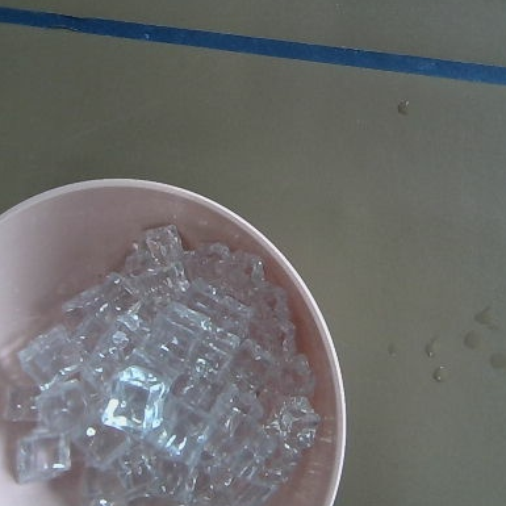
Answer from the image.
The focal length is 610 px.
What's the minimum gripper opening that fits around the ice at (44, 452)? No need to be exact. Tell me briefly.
About 3 centimeters, judging by the image.
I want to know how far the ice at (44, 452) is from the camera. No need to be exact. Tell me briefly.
Approximately 32 centimeters.
